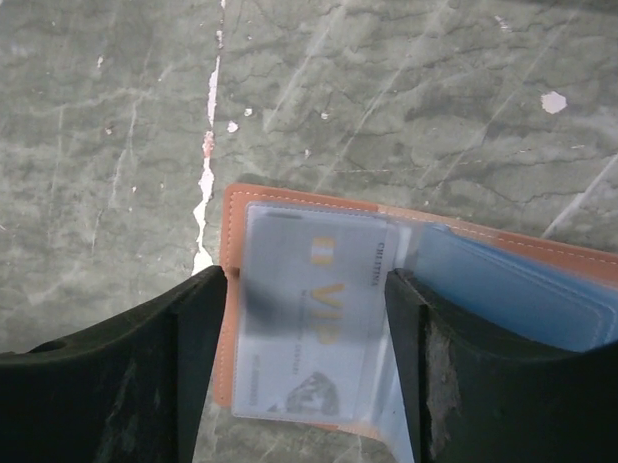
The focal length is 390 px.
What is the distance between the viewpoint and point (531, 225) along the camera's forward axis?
0.136 m

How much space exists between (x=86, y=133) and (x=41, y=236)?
0.057m

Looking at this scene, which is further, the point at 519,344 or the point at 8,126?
the point at 8,126

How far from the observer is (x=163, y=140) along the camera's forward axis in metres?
0.158

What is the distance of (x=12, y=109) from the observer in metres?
0.169

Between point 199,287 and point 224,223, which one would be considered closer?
point 199,287

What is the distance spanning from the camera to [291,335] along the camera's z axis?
0.522ft

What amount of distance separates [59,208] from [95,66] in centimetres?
6.6

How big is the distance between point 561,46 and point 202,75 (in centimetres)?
12.2

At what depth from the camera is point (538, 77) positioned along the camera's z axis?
0.405 feet

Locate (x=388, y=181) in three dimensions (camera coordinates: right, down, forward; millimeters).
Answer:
(29, -18, 143)

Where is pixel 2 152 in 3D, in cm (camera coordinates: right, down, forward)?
(-13.6, -3.5, 17.6)

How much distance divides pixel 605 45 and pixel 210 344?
15.7 centimetres

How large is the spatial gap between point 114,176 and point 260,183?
2.55 inches

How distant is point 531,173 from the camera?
132mm

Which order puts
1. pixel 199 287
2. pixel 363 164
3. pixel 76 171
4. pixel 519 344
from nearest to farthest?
pixel 519 344 < pixel 199 287 < pixel 363 164 < pixel 76 171

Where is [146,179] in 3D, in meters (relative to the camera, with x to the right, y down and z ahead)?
(-0.067, -0.022, 0.164)

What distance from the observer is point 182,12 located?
0.466 ft

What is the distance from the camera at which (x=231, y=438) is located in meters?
0.195

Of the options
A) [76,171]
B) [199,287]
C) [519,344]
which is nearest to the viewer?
[519,344]

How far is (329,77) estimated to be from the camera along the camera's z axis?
13.7 centimetres

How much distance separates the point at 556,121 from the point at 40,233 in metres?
0.218

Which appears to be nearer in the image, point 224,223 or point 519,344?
point 519,344
